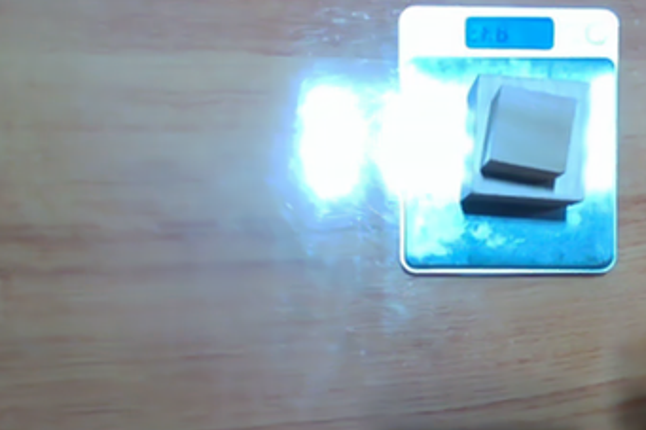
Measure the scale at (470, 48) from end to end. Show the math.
Real size: about 12.7 cm
Endpoints: (506, 272), (508, 7)
Size in the image = sqrt((508 - 506)^2 + (272 - 7)^2) = 265 px
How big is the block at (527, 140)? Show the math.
Real size: about 3.5 cm
Endpoints: (521, 180), (535, 92)
Size in the image = sqrt((535 - 521)^2 + (180 - 92)^2) = 89 px
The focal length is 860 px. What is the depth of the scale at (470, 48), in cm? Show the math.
Distance = focal length * real size / size in the image = 860 * 12.7 / 265 = 41.2 cm
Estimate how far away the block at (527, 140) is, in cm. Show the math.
Distance = focal length * real size / size in the image = 860 * 3.5 / 89 = 33.8 cm
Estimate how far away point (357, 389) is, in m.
0.42
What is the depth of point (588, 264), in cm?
41.4
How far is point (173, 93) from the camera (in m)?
0.42
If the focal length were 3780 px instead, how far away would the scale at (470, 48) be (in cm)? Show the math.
Distance = focal length * real size / size in the image = 3780 * 12.7 / 265 = 181.2 cm
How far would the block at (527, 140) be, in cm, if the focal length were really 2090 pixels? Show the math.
Distance = focal length * real size / size in the image = 2090 * 3.5 / 89 = 82.2 cm
